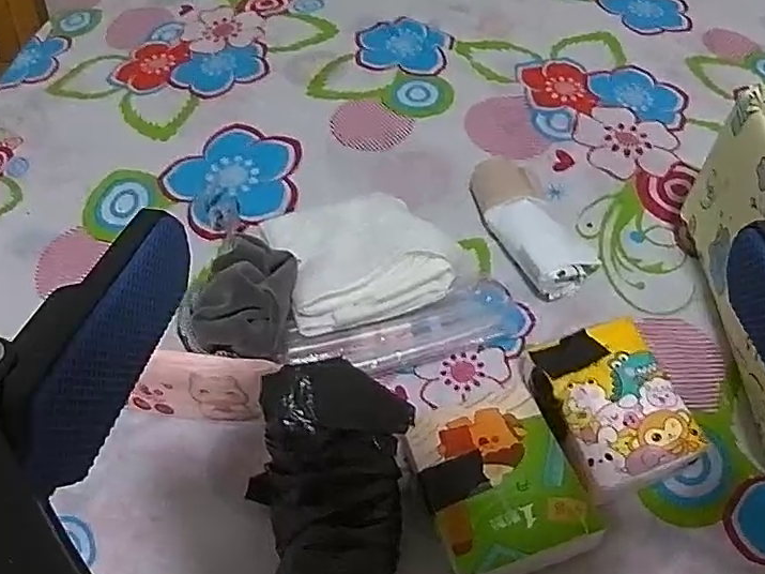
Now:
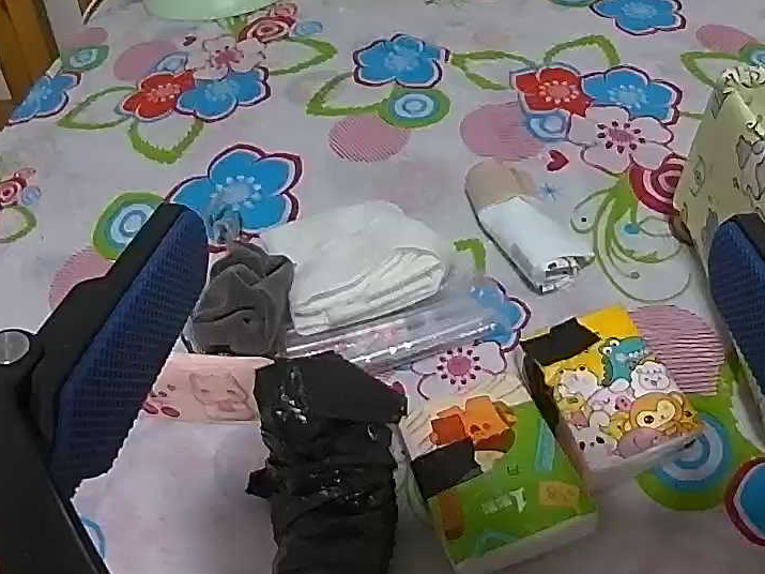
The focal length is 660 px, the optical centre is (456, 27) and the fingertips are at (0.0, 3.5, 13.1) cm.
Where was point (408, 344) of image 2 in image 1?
[413, 349]
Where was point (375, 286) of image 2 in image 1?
[383, 289]
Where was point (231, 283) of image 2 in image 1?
[235, 281]
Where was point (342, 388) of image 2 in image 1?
[350, 396]
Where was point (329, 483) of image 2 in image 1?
[334, 494]
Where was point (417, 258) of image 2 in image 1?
[428, 262]
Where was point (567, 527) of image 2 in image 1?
[574, 543]
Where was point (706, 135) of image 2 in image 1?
[724, 151]
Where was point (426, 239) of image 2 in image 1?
[435, 241]
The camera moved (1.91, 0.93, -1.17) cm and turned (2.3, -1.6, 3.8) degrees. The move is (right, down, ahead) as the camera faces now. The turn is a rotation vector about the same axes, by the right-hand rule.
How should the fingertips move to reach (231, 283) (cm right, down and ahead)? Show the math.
In image 1: (235, 281)
Lens distortion: too large to triangulate
Depth ≈ 24.1 cm
Right of the camera ≈ -9.1 cm
Down from the camera ≈ 10.3 cm
Offset = (right, down, depth) − fingertips = (-9.1, 10.3, 24.1) − (0.0, 3.5, 13.1) = (-9.1, 6.8, 11.0) cm
Between the fingers? no
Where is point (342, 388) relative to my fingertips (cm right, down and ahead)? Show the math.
In image 1: (350, 396)
Lens distortion: too large to triangulate
Depth ≈ 21.1 cm
Right of the camera ≈ -4.1 cm
Down from the camera ≈ 13.0 cm
Offset = (right, down, depth) − fingertips = (-4.1, 13.0, 21.1) − (0.0, 3.5, 13.1) = (-4.1, 9.5, 8.0) cm
Between the fingers? no
